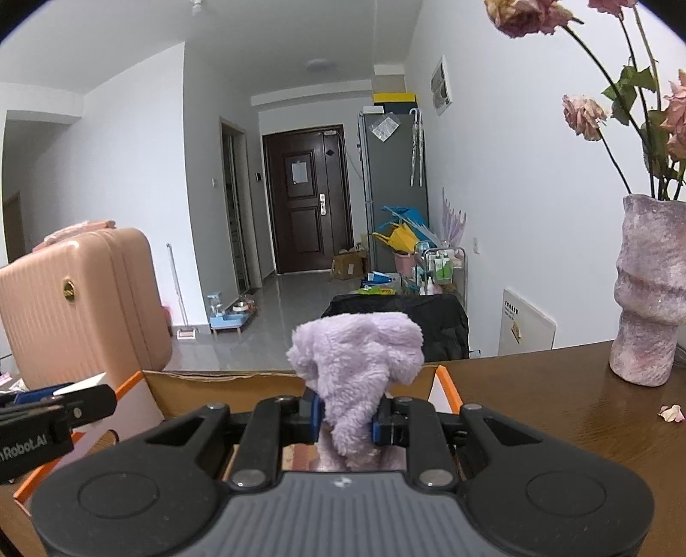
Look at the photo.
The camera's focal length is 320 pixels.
Less than 1.2 m from the camera: is that where pixel (613, 281) is?
Yep.
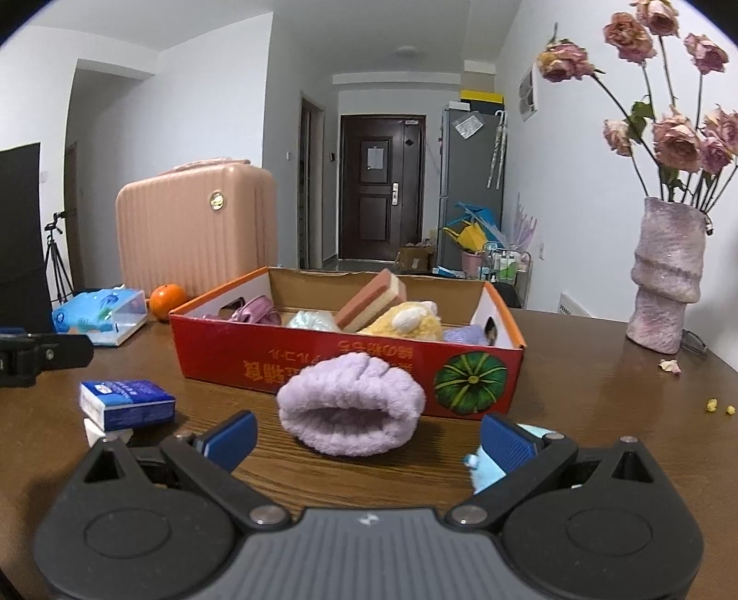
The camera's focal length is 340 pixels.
Less than 1 m from the camera: is that where pixel (174, 105) is?
Nope.
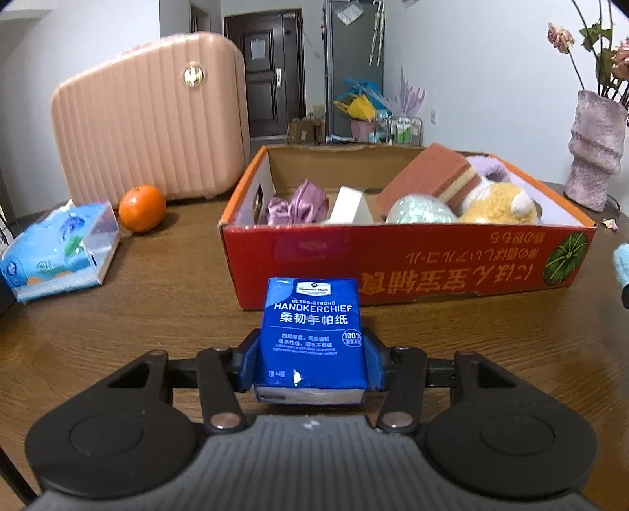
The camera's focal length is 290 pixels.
Less than 0.058 m from the camera: is that where pixel (146, 370) is?
Nope.
